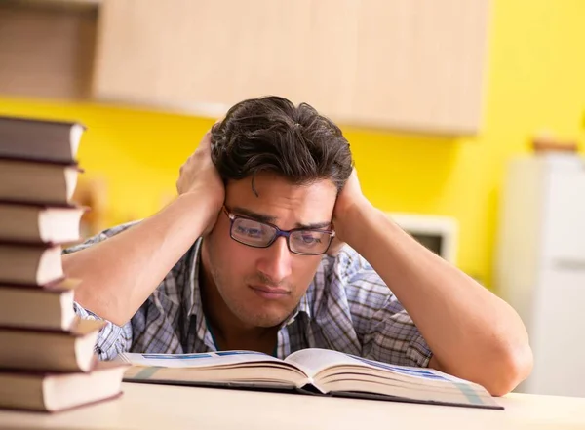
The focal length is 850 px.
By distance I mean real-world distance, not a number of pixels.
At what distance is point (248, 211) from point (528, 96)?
2.95 meters

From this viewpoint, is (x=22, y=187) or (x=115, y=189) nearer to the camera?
(x=22, y=187)

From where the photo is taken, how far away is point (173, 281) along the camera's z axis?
5.66ft

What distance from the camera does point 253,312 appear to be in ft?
5.22

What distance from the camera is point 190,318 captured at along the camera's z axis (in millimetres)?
1678

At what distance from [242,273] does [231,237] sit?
71mm

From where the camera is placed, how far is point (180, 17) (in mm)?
3342

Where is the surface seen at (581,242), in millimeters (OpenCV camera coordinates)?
(1252, 118, 3668)

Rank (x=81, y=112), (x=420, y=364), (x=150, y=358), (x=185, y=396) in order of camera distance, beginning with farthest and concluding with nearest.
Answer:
(x=81, y=112) → (x=420, y=364) → (x=150, y=358) → (x=185, y=396)

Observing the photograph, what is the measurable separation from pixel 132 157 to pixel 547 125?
202 centimetres

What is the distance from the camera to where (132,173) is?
3.88 metres

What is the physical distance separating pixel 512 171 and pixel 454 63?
0.71 meters

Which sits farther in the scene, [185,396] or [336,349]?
[336,349]

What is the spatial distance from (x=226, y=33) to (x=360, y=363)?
2474 mm

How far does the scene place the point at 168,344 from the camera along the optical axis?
5.25ft

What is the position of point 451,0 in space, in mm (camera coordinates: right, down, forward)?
(667, -898, 3545)

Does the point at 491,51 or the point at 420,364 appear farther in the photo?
the point at 491,51

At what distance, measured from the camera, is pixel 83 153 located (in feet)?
12.5

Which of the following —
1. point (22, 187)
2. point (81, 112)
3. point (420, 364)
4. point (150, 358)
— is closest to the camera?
point (22, 187)

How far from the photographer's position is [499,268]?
4.12m

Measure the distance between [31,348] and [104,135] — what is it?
10.3ft

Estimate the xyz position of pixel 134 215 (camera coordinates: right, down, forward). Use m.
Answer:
(-0.72, 0.00, 3.85)

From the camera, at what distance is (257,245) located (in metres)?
1.57
